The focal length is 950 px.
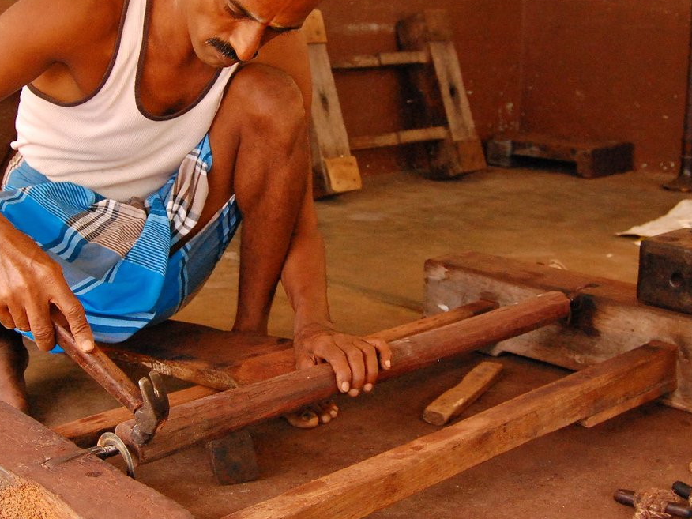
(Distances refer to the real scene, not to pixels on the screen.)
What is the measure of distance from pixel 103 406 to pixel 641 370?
3.63 ft

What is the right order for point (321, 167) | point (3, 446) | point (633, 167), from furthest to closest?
point (633, 167) → point (321, 167) → point (3, 446)

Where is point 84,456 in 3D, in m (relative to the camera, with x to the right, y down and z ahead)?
(-0.33, 0.25, 1.20)

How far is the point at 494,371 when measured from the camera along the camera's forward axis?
2.17 metres

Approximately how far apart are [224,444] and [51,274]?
484 millimetres

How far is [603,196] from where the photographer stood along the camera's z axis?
455 cm

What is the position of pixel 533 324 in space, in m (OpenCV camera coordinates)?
(0.38, 0.13, 1.97)

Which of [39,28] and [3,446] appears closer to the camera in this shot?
[3,446]

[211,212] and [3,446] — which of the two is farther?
[211,212]

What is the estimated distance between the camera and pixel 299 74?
2.14 m

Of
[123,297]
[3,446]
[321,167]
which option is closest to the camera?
[3,446]

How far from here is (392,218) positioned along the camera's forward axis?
4.08 meters

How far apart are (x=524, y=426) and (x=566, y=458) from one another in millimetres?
303

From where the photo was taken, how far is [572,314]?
2.13 metres

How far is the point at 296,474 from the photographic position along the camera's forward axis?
1.73 m

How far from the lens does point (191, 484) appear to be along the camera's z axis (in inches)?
67.0

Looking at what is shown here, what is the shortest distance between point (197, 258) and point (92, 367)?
699mm

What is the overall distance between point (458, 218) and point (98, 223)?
2.40m

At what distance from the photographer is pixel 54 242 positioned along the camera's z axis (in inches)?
70.8

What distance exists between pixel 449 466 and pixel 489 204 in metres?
3.04

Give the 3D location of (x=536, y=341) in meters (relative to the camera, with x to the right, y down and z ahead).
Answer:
(0.44, 0.19, 2.23)

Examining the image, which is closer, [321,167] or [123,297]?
[123,297]

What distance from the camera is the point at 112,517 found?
1.05 m
